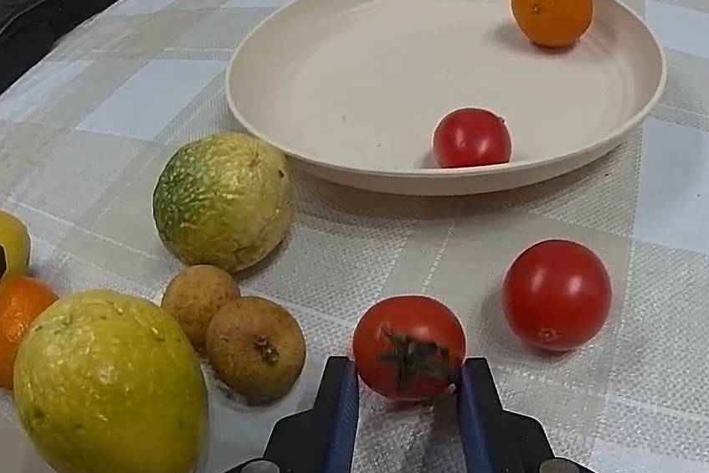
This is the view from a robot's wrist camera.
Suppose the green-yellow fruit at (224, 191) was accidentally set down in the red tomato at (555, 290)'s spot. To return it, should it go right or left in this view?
Left
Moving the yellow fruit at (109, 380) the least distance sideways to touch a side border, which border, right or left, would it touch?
Left
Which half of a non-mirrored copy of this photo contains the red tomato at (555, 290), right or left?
Right
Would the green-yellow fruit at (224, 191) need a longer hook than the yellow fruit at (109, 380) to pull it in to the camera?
Yes
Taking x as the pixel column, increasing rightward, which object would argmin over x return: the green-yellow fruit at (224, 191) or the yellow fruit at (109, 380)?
The yellow fruit
